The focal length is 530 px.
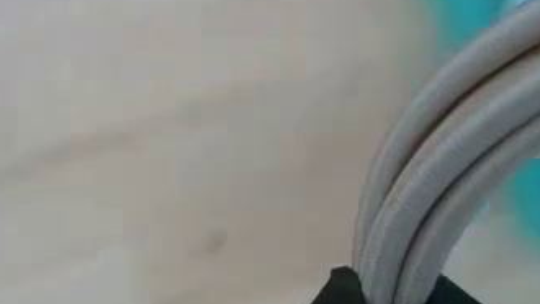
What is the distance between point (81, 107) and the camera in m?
0.244

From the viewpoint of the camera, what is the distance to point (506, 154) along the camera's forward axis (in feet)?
0.253

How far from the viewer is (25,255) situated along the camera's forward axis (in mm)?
243

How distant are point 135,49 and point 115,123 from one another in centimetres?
3.3

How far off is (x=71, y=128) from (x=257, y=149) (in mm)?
81

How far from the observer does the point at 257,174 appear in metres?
0.245

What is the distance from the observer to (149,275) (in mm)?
244

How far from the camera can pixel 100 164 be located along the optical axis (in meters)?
0.244

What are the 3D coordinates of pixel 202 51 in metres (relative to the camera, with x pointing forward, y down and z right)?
(0.245, -0.044, -0.029)

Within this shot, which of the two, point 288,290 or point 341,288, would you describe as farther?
point 288,290

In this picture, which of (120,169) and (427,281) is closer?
(427,281)

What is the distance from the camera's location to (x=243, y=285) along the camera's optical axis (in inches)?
9.60

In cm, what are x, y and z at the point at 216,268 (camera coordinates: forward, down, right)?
(24.4, 5.4, -2.4)

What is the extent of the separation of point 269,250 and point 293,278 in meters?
0.017

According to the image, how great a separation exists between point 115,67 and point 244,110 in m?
0.058

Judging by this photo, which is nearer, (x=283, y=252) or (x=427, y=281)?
(x=427, y=281)

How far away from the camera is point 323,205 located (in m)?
0.245

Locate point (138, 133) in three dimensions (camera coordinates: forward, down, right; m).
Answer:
(0.244, -0.008, -0.057)

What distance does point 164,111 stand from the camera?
244mm

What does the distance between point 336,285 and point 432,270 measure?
0.019 meters

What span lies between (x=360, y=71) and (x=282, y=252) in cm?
9.2
